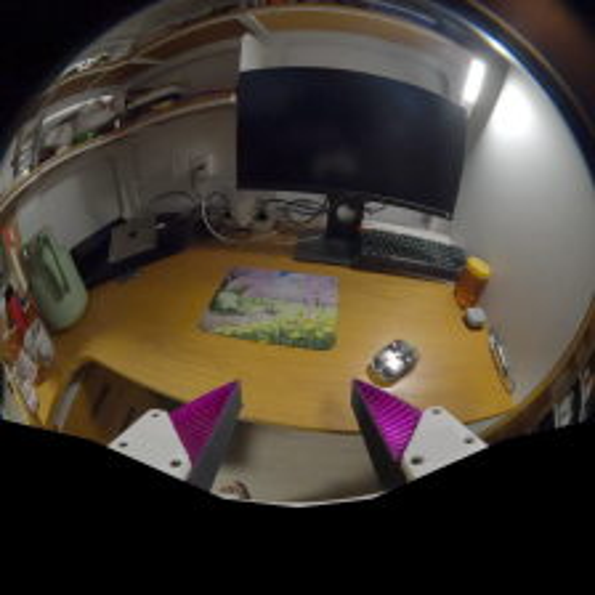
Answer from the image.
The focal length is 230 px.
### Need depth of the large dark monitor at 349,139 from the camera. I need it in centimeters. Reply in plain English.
In camera coordinates, the large dark monitor at 349,139 has a depth of 41.7 cm.

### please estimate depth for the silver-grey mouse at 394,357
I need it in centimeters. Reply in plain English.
In camera coordinates, the silver-grey mouse at 394,357 has a depth of 35.6 cm.

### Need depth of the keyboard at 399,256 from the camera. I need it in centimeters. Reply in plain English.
The keyboard at 399,256 lies at roughly 56.2 cm from the camera.

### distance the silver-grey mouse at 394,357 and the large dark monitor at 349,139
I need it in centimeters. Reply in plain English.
The large dark monitor at 349,139 lies at a distance from the silver-grey mouse at 394,357 of about 45.4 cm.

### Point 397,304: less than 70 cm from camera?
yes

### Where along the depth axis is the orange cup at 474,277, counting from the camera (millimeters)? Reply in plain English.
From the lens, the orange cup at 474,277 is about 449 mm away.

